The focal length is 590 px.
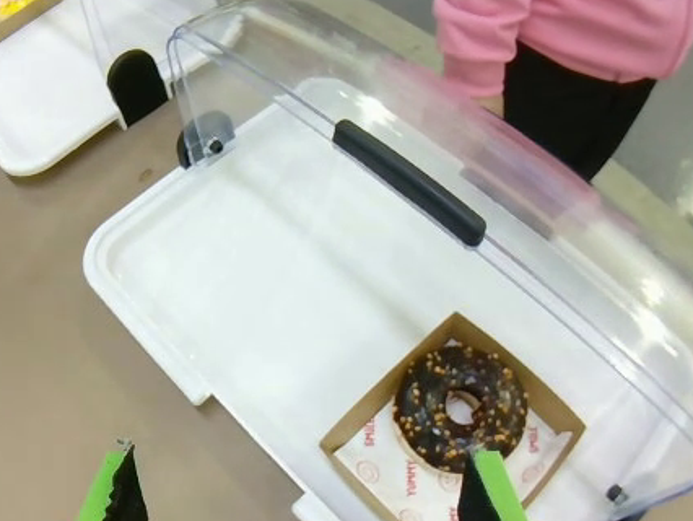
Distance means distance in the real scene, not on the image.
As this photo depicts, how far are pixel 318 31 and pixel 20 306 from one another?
33.7 cm

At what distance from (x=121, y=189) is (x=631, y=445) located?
49.2cm

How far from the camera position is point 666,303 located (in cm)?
28.3

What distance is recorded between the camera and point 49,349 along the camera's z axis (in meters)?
0.44

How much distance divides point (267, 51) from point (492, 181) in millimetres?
162

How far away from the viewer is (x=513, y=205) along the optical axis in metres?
0.29

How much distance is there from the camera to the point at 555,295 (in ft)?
0.86

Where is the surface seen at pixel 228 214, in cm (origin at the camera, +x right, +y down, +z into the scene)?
(-10.1, -4.1, 50.1)

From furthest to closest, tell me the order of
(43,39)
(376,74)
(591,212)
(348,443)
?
(43,39) → (348,443) → (376,74) → (591,212)

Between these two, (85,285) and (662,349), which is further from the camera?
(85,285)

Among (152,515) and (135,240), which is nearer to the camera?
(152,515)

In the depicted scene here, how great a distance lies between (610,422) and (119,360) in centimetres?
38.9

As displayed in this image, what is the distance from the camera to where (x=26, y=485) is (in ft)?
1.25

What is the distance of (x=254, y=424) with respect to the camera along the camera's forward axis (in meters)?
0.40

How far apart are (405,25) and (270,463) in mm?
1903

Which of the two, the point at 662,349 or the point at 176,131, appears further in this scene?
the point at 176,131

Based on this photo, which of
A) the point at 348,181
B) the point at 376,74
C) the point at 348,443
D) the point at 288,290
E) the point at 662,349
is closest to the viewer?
the point at 662,349

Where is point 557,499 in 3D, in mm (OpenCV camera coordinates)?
(150, 162, 369)

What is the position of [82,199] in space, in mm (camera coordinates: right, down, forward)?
(-247, -61, 516)

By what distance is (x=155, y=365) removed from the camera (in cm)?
43.6

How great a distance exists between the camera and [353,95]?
332mm

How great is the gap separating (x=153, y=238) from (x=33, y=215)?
13.7 centimetres

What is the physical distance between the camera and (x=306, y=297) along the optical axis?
463 millimetres
